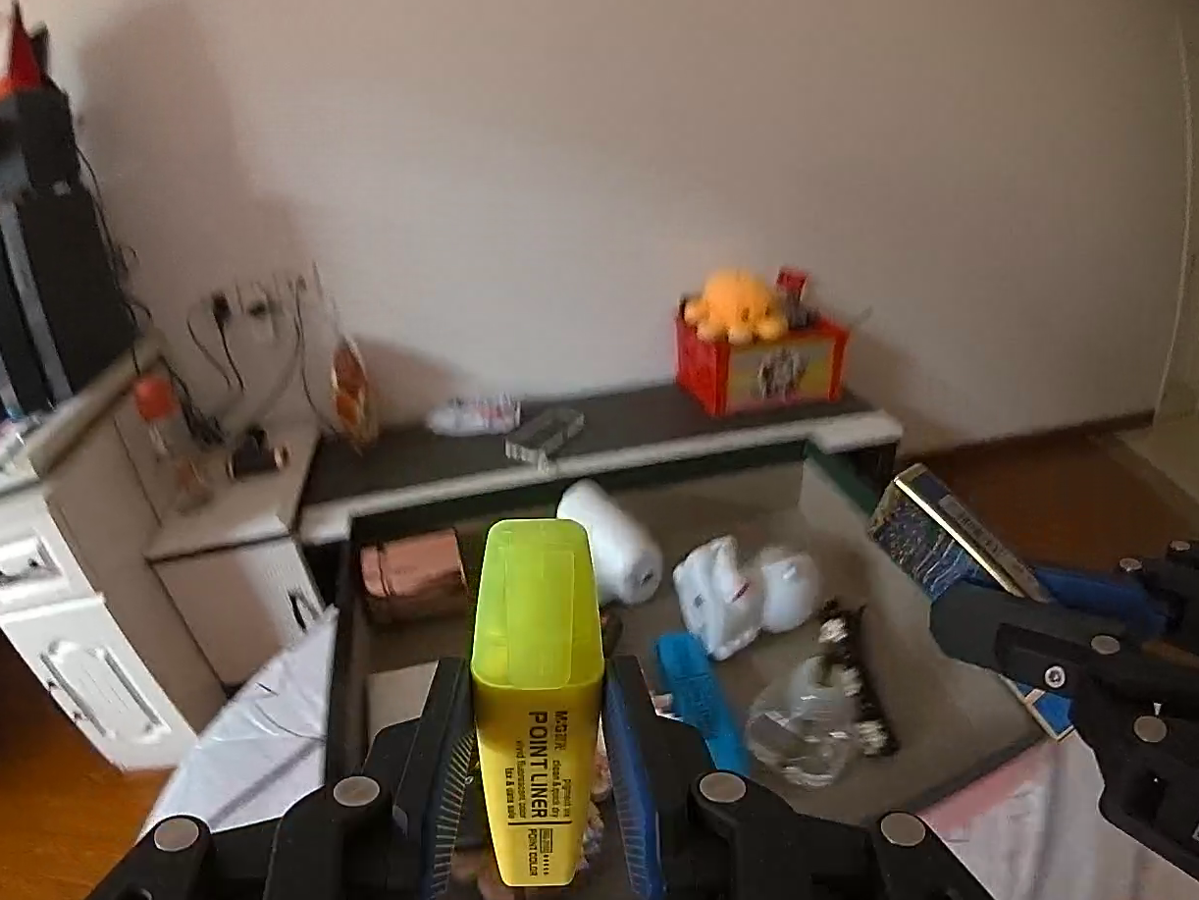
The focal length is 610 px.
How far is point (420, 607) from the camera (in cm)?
30.0
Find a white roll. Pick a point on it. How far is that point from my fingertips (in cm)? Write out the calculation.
Where the fingertips would meet: at (528, 676), depth ≈ 13.1 cm
White roll: at (630, 566), depth ≈ 28.7 cm
Forward = object depth − fingertip depth = 28.7 − 13.1 = 15.6 cm
Right of the fingertips ≈ 4.8 cm
Down from the fingertips ≈ -1.2 cm
Straight-line distance = √(forward² + right² + down²) = √(15.6² + 4.8² + (-1.2)²) = 16.4 cm
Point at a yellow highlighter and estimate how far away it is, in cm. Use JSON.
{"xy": [537, 663], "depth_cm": 10.8}
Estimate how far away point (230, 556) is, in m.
0.936
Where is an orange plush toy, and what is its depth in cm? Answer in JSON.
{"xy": [739, 309], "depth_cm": 104.1}
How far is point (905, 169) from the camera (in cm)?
107.8
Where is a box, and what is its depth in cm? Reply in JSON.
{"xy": [799, 367], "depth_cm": 110.3}
